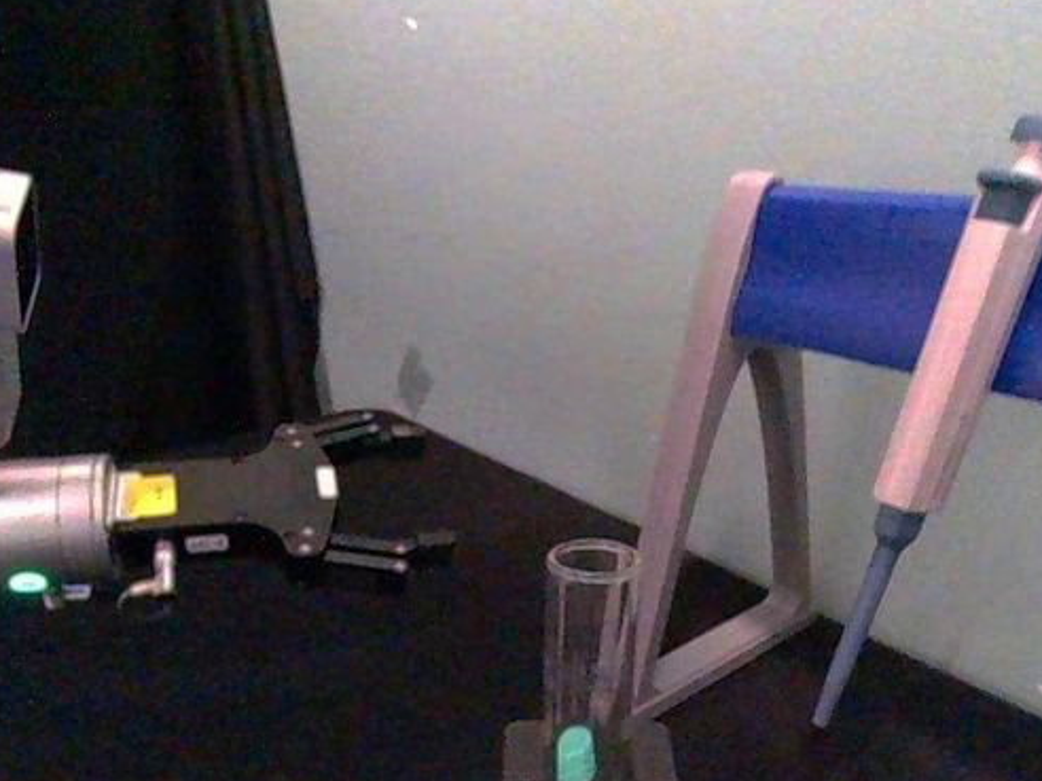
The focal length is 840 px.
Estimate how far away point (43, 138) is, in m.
0.83
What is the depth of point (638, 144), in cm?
55.6
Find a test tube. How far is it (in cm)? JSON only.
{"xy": [583, 561], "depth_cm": 14.5}
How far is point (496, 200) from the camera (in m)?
0.69
